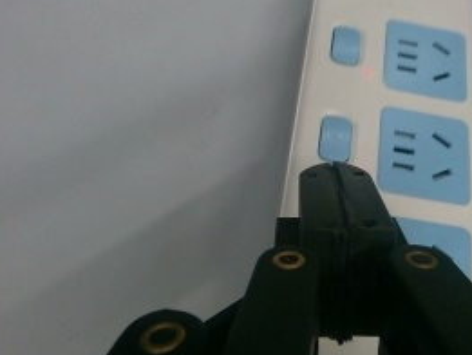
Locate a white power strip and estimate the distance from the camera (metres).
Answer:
(382, 116), 0.145 m
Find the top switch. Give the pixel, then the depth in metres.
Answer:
(346, 46), 0.155 m
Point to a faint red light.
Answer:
(368, 75)
